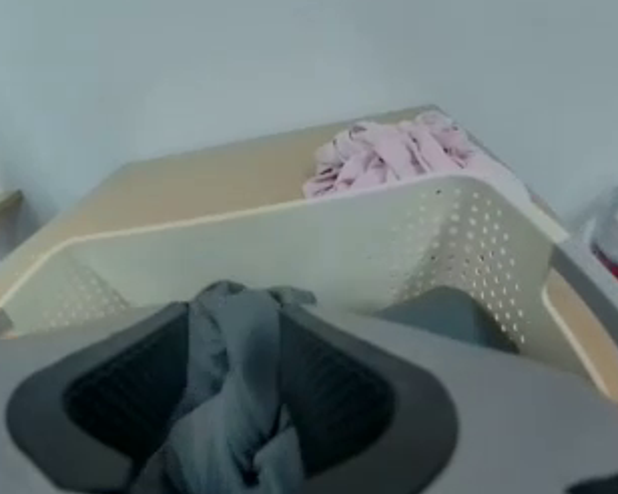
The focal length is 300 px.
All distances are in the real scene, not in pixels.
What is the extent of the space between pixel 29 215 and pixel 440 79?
6.629ft

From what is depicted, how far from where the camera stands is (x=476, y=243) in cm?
22.6

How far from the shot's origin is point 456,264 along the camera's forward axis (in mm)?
250

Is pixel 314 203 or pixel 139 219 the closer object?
pixel 314 203

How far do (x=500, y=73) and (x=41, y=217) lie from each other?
2111mm

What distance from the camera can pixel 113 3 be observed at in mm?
606

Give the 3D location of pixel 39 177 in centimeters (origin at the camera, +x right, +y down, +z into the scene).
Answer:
(-128.8, -25.7, 107.0)

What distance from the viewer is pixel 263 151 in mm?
801

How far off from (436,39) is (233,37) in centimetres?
59.1

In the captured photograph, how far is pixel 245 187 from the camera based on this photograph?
635 mm

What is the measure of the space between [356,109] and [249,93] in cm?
33.0

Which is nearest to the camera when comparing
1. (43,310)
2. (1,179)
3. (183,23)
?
(43,310)

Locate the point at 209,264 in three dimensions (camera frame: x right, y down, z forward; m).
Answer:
(-0.083, 0.017, 0.254)

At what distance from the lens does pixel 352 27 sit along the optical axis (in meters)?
0.703

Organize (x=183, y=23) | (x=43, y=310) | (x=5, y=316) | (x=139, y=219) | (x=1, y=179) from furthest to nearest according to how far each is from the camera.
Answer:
(x=1, y=179), (x=183, y=23), (x=139, y=219), (x=43, y=310), (x=5, y=316)

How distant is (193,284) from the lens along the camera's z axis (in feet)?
0.883

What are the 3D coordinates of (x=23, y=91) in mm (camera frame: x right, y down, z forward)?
(-1189, -588, 784)

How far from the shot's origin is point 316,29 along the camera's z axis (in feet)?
2.316

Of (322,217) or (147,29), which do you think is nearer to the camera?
(322,217)

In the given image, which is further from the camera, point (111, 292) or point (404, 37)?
point (404, 37)

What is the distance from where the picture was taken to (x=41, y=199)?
3.799ft

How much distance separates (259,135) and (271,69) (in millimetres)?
217

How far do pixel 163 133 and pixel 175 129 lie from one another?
0.176 feet
